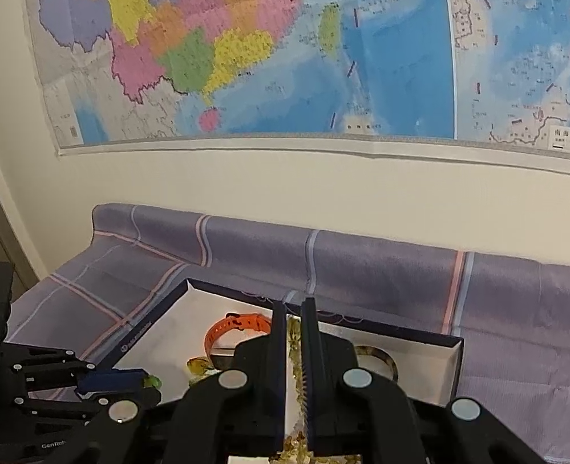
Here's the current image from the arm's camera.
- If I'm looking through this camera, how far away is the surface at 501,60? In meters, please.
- 0.218 meters
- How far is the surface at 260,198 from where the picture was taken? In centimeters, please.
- 42.7 centimeters
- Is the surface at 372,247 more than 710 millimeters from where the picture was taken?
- no
